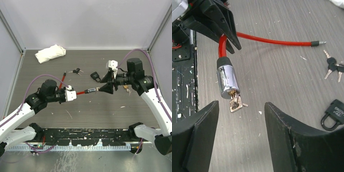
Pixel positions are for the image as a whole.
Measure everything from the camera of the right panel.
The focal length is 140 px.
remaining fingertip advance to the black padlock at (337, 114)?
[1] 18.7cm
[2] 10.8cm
2
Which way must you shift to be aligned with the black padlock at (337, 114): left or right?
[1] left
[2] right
2
